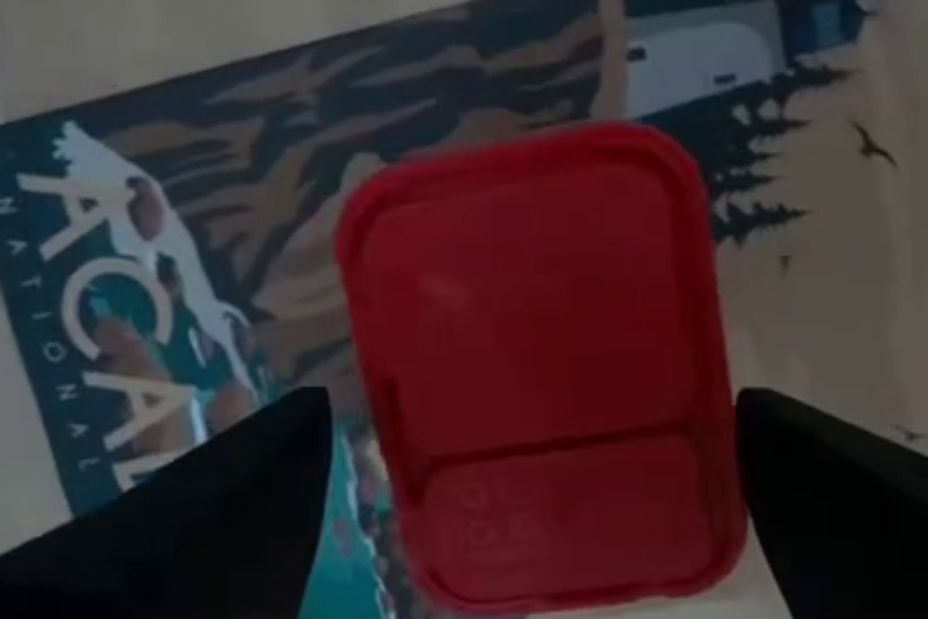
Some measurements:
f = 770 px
Q1. Can you tell me if the red boxy tin @ column 542, row 359 is narrow enough for a gripper that opens to 2 cm?
A: Yes
B: No
A1. B

Q2. Look at the Acadia picture book. Is the red boxy tin @ column 542, row 359 closer to the camera than that, or farther?
A: closer
B: farther
A2. A

Q3. Pretend the robot grabs the red boxy tin @ column 542, row 359 and brings it to the Acadia picture book. Does the gripper carry it left or right in the frame?
A: right
B: left
A3. B

